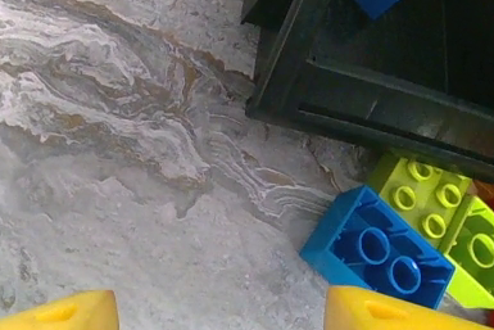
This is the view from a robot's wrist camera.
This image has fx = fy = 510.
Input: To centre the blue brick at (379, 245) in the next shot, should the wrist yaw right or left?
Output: Right
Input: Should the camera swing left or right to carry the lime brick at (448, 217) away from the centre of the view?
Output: Left
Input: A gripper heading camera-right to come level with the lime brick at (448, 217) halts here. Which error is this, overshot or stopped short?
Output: Stopped short
